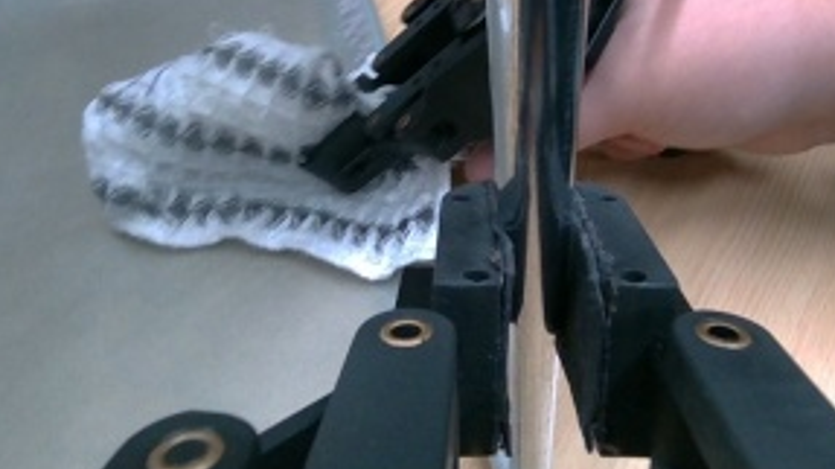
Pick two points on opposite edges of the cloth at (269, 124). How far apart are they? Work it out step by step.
True size ≈ 7.7 cm
Edge pixels: (250, 243), (284, 41)
Size in the image = √((284 - 250)² + (243 - 41)²) = 205 px
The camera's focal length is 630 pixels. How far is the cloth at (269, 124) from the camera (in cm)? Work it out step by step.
Depth = focal length × true size / size in the image = 630 × 7.7 / 205 = 23.7 cm
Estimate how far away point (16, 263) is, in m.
0.24
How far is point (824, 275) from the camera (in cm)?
22.0
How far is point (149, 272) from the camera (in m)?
0.24
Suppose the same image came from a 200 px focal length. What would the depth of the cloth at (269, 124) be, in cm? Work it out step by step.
Depth = focal length × true size / size in the image = 200 × 7.7 / 205 = 7.5 cm
